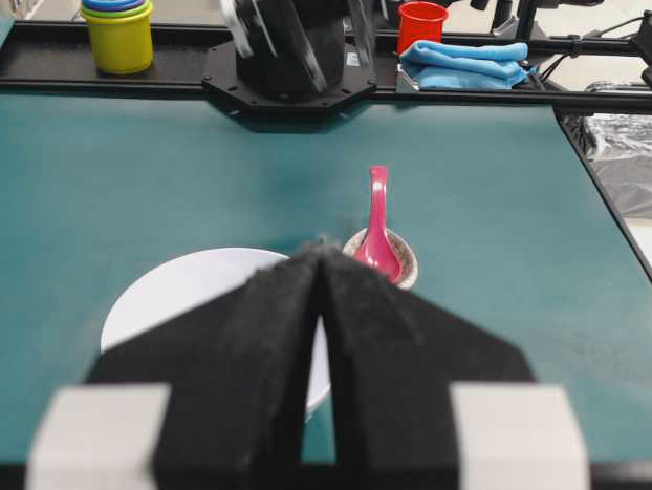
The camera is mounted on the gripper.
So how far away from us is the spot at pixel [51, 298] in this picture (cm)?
47.6cm.
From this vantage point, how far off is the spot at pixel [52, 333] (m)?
0.449m.
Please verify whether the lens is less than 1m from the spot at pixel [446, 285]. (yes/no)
Yes.
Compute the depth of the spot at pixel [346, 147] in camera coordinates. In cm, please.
67.4cm.
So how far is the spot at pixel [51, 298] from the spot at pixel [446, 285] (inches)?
11.5in.
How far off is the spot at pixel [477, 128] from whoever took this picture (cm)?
72.2cm.
